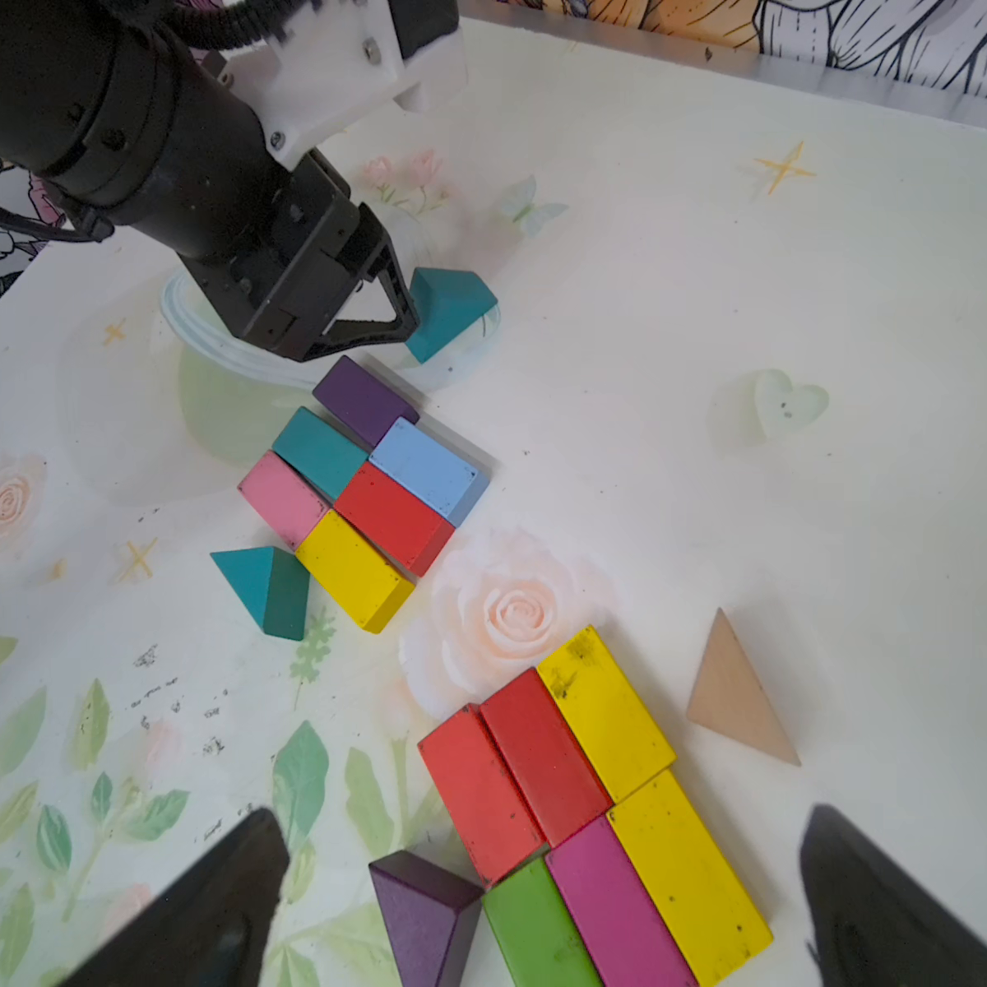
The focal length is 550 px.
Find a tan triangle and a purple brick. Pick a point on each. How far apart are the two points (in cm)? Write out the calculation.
Tan triangle: at (732, 707), depth ≈ 20.2 cm
Purple brick: at (359, 399), depth ≈ 30.4 cm
Difference in the image plane ≈ 21.0 cm
Depth difference = 30.4 − 20.2 = 10.2 cm
Distance = √(difference in the image plane² + depth difference²) = √(21.0² + 10.2²) = 23.3 cm
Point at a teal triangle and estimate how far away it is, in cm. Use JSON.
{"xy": [452, 296], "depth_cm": 31.0}
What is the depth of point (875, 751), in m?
0.209
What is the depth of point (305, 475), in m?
0.301
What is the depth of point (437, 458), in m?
0.281
